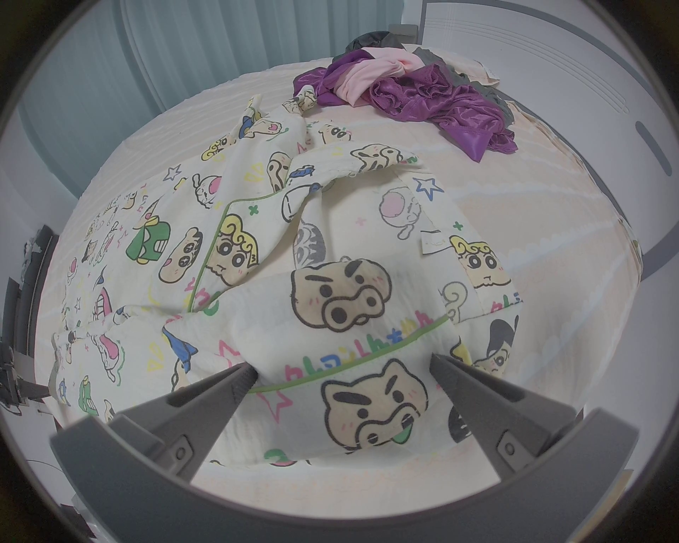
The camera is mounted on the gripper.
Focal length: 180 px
Prompt: How much more remote from the camera is pixel x=315, y=132 than pixel x=257, y=201?
Options: 5.5 cm | 3.5 cm
Response: 5.5 cm

Prompt: distance from camera to pixel x=281, y=361?
Options: 6.8 cm | 14.6 cm | 9.9 cm | 4.6 cm
Response: 6.8 cm

Prompt: Who's farther from the camera here, pixel x=335, y=117 or pixel x=429, y=320?
Options: pixel x=335, y=117 | pixel x=429, y=320
Response: pixel x=335, y=117

Prompt: what depth is pixel x=458, y=248 at
Options: 18.5 cm | 11.4 cm
Response: 11.4 cm

Prompt: Let me know the depth of pixel x=324, y=288.
Options: 35.8 cm | 17.1 cm | 8.2 cm
Response: 8.2 cm

Prompt: Say how far pixel x=257, y=201 is from pixel x=324, y=288.
Options: 8.8 cm | 4.9 cm
Response: 8.8 cm

